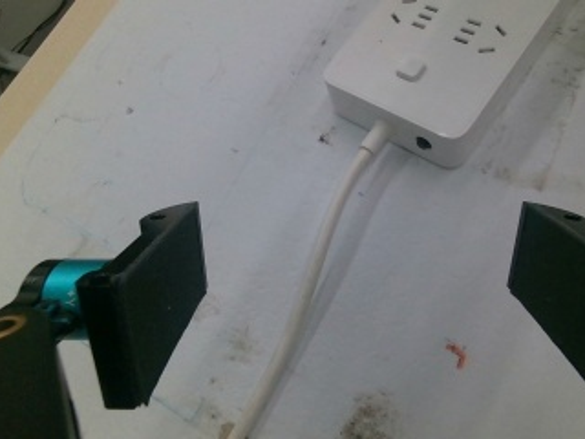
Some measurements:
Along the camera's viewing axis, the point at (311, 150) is 23.8 cm out.
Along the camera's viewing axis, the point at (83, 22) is 37.7 cm out.
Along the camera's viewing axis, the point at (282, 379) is 19.6 cm out.
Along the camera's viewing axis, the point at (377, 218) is 20.9 cm out.
